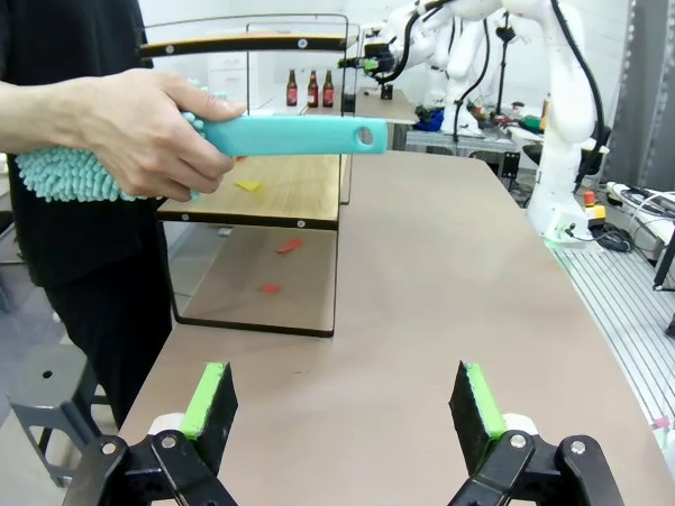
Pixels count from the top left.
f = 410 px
Q1. Now determine: the surface at (44, 209) or the surface at (257, 146), which is farther from the camera? Tell me briefly.
A1. Looks like the surface at (44, 209).

Q2. How far off is the surface at (466, 251) from whoever took this picture, in centimetres? No need to be exact. Tell me briefly.
A2. It's roughly 69 centimetres from the lens.

Q3. Where along the depth axis is the surface at (46, 325), counting from the camera, in centimetres? No need to be exact. Tell me briefly.
A3. I'd estimate 160 centimetres.

Q4. Please report how much more distance separates the camera from the surface at (653, 365) than from the surface at (183, 331). Use centimetres. No need to be exact. Tell me briefly.
A4. The gap is 13 centimetres.

Q5. Is the surface at (289, 330) nearer than 30 centimetres to the camera or not? Reply YES or NO.
A5. NO

Q6. What's the distance between the surface at (653, 365) and the surface at (44, 209), in centimetres? No need to be exact. Tell me briefly.
A6. 111 centimetres or so.

